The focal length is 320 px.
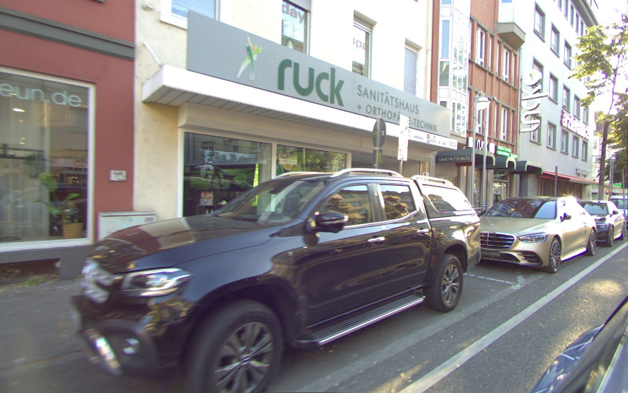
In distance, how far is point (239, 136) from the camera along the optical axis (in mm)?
6847

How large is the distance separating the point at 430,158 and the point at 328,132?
482 cm

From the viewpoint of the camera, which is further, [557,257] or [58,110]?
[58,110]

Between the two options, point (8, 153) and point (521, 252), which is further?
point (521, 252)

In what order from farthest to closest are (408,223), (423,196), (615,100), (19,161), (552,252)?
(615,100), (552,252), (19,161), (423,196), (408,223)

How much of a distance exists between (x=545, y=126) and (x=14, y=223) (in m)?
24.9

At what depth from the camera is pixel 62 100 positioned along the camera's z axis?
6.26 m

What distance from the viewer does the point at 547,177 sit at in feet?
69.3

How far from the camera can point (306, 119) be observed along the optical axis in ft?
23.1

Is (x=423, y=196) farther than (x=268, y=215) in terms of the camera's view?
Yes

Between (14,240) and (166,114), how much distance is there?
10.0 feet

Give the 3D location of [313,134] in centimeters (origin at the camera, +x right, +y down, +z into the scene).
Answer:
(9, -132, 758)

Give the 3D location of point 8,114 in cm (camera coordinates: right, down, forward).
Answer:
(-494, -122, 531)

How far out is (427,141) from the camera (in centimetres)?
944

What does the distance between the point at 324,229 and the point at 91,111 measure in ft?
13.8

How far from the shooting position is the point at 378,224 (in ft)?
11.1

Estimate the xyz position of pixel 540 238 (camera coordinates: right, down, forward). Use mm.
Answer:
(4502, 860, 6339)

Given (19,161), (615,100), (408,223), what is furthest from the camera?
(615,100)

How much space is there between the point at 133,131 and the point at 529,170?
18.0 meters

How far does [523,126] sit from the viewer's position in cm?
1717

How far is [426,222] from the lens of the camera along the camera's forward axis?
158 inches

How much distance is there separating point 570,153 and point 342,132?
24.6m

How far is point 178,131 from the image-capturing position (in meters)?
6.08
